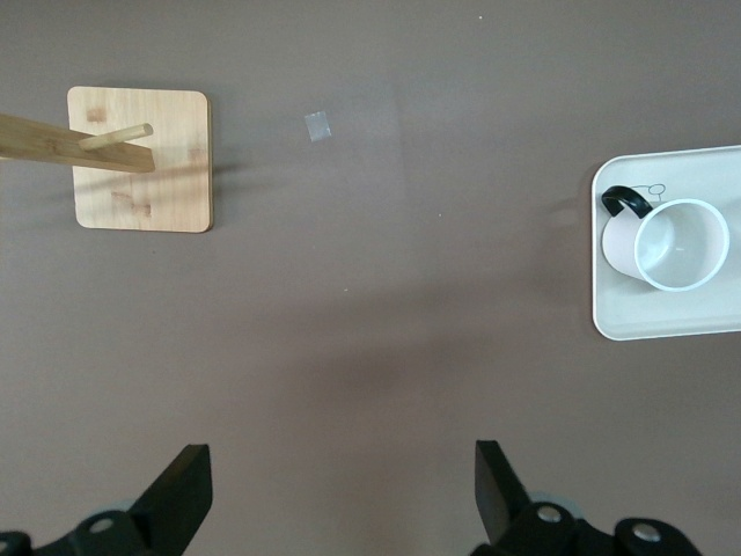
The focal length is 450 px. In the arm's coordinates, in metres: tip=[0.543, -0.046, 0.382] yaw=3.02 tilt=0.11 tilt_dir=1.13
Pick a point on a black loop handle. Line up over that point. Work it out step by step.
Black loop handle: pixel (616, 196)
Spot straight below the gripper: (376, 273)
Offset right in the image ≈ 0.256 m
Offset up in the image ≈ 0.087 m
Image right, in the arm's axes = (cos(yaw), sin(yaw)) = (cos(3.02), sin(3.02)) = (-0.993, 0.121)
Image up, in the arm's axes = (-sin(yaw), cos(yaw)) = (-0.121, -0.993)
Move = offset right * image right + offset up * image up = 0.256 * (-0.993, 0.121) + 0.087 * (-0.121, -0.993) = (-0.265, -0.055) m
New position = tip + move = (0.543, -0.046) + (-0.265, -0.055) = (0.278, -0.101) m
Distance to move = sqrt((-0.265)^2 + (-0.055)^2) = 0.271 m
Already lined up (within 0.02 m)? 0.271 >= 0.02, so no
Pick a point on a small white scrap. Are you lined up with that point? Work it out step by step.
Small white scrap: pixel (317, 124)
Spot straight below the gripper: (376, 273)
Offset right in the image ≈ -0.064 m
Offset up in the image ≈ 0.176 m
Image right, in the arm's axes = (cos(yaw), sin(yaw)) = (cos(3.02), sin(3.02)) = (-0.993, 0.121)
Image up, in the arm's axes = (-sin(yaw), cos(yaw)) = (-0.121, -0.993)
Move = offset right * image right + offset up * image up = -0.064 * (-0.993, 0.121) + 0.176 * (-0.121, -0.993) = (0.042, -0.183) m
New position = tip + move = (0.543, -0.046) + (0.042, -0.183) = (0.585, -0.229) m
Distance to move = sqrt(0.042^2 + (-0.183)^2) = 0.188 m
Lined up (within 0.02 m)? 0.188 >= 0.02, so no
